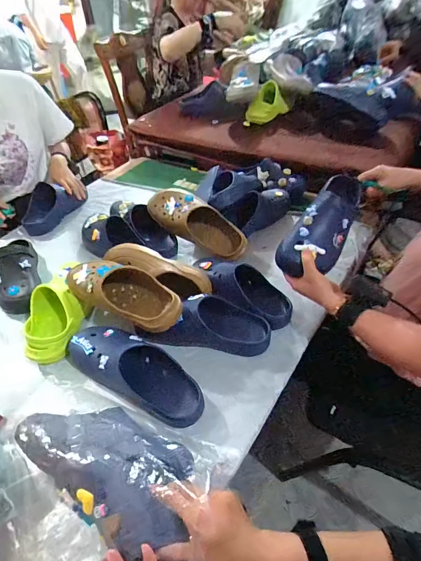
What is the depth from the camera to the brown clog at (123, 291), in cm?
69.7
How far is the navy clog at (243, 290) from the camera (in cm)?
74.5
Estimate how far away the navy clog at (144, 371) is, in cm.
62.6
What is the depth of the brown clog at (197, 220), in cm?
85.5
